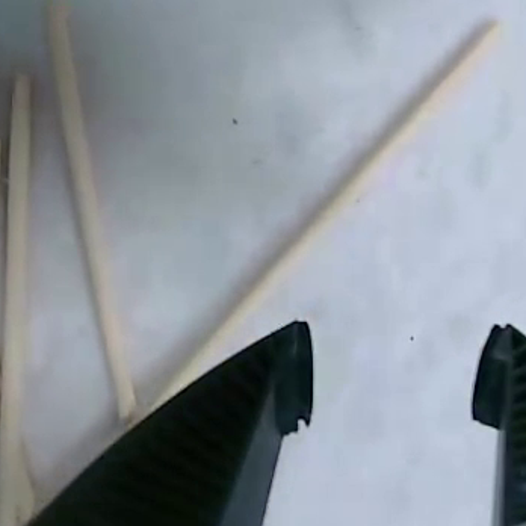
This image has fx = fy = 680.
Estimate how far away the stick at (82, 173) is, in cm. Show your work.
Physical size: about 11.7 cm
Endpoints: (52, 1), (126, 418)
Size in the image = sqrt((126 - 52)^2 + (418 - 1)^2) = 424 px
Depth = focal length * physical size / size in the image = 680 * 11.7 / 424 = 18.8 cm
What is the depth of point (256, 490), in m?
0.10
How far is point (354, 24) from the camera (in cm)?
18.8
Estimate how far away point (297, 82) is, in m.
0.19
